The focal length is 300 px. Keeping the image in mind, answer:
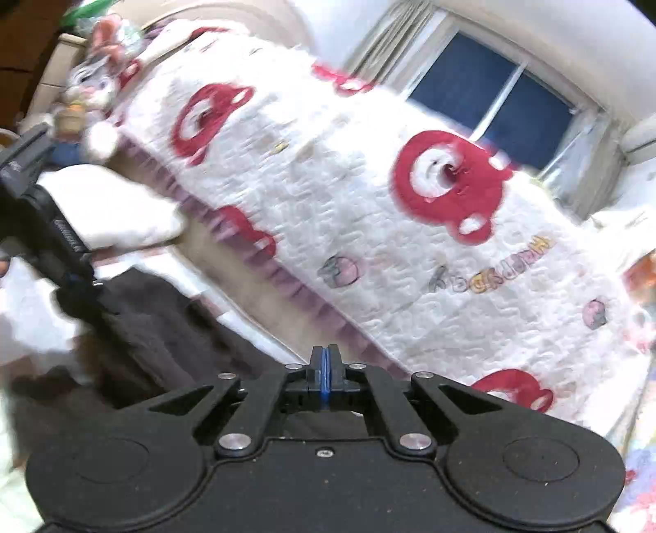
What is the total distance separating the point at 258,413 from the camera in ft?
0.226

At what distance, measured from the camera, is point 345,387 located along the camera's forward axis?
97 millimetres

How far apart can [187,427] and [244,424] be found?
0.043ft

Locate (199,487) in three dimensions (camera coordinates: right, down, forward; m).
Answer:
(-0.022, 0.036, 0.043)

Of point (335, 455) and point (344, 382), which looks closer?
point (335, 455)

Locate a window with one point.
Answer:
(492,99)

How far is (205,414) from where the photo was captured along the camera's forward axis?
67 millimetres

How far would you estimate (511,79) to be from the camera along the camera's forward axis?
65.22 inches

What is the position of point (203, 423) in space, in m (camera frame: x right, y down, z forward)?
(-0.029, 0.033, 0.064)

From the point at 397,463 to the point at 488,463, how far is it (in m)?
0.018

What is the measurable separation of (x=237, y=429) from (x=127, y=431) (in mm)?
26

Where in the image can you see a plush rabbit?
[96,78]

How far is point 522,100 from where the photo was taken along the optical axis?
1.666m

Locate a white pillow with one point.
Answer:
(115, 205)

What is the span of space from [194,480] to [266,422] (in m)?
0.024

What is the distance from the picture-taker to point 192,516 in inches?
1.40

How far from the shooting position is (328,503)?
42 millimetres

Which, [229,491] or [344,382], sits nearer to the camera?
[229,491]

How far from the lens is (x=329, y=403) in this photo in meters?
0.095
